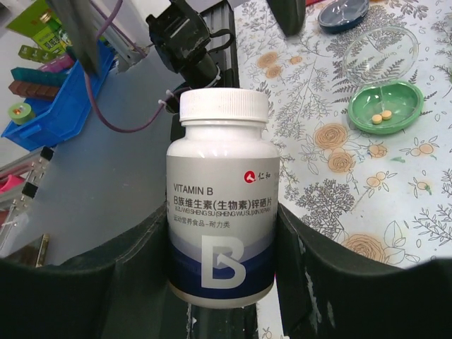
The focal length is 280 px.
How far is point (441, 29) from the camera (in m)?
0.346
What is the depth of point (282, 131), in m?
0.378
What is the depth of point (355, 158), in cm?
30.7
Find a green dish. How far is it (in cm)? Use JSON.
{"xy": [385, 107], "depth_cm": 31.7}
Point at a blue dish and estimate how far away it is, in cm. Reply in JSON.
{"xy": [342, 12], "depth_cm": 43.3}
